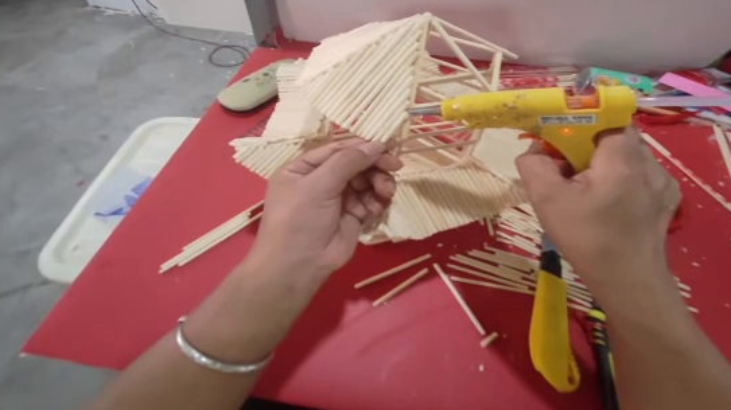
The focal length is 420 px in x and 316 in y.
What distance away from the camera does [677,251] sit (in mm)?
507

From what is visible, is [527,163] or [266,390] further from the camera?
[266,390]

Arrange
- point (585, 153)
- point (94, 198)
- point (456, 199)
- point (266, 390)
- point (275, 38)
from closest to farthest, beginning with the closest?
1. point (585, 153)
2. point (456, 199)
3. point (266, 390)
4. point (275, 38)
5. point (94, 198)

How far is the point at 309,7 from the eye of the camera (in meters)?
0.594

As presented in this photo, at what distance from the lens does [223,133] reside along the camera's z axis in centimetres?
55.4

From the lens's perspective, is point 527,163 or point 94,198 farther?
point 94,198

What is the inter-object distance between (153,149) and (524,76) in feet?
2.788

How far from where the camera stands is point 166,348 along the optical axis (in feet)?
0.978

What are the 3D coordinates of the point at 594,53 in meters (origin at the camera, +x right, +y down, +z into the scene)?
(0.366, -0.311, 0.615)

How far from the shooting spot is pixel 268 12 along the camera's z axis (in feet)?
1.965

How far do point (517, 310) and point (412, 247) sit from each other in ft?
0.404

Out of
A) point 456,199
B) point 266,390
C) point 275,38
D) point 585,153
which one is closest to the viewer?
point 585,153

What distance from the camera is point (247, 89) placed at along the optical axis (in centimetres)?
57.1

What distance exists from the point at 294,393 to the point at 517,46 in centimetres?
64.0

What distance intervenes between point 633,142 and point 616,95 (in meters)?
0.040

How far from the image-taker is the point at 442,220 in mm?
357

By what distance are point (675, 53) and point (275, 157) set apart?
64.9cm

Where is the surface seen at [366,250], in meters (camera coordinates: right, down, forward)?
(0.001, 0.062, 0.495)

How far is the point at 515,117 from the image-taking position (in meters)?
0.238

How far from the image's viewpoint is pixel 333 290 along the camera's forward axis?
46.6 cm

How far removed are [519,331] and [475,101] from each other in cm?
32.2

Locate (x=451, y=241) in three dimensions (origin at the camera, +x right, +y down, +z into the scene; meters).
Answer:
(0.095, 0.049, 0.497)

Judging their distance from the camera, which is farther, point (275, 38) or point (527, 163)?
point (275, 38)
